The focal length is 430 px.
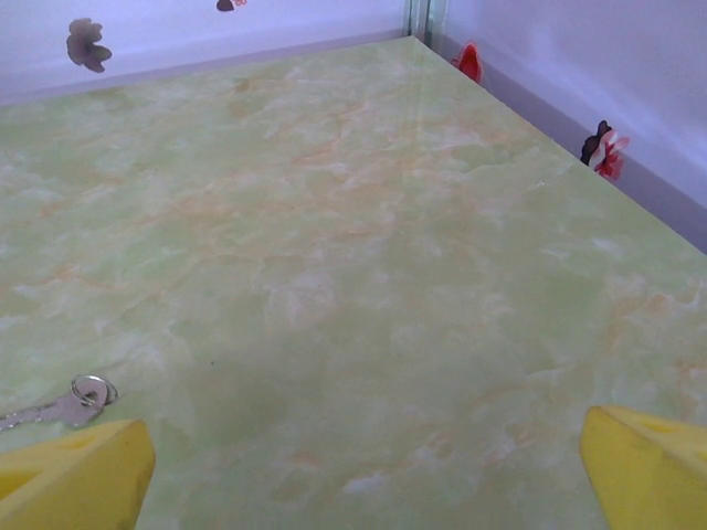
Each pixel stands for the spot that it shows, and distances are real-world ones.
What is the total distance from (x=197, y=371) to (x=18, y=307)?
0.10 m

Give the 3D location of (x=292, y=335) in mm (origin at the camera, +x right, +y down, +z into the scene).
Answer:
(-28, 31, 191)

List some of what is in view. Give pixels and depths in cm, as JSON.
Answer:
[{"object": "silvery ringed key", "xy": [61, 406], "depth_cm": 16.8}]

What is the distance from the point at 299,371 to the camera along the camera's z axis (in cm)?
17.8

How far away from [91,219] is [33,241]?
30mm

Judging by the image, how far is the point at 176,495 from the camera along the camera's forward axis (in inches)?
5.75

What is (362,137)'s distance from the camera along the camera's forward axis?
30.1 centimetres

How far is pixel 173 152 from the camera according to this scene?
0.29 metres

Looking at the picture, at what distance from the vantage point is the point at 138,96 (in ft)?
1.13

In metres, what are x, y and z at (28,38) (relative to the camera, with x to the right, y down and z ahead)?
(-0.265, -0.184, 0.344)

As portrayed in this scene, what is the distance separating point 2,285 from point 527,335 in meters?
0.25

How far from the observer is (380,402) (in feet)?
0.55

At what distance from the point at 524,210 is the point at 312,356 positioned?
150 mm

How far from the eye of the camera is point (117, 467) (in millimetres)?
84

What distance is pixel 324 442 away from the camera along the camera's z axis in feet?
0.52

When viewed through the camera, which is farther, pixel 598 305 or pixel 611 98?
pixel 611 98

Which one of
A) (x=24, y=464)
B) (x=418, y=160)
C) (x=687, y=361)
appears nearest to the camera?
(x=24, y=464)

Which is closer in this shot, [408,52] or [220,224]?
[220,224]
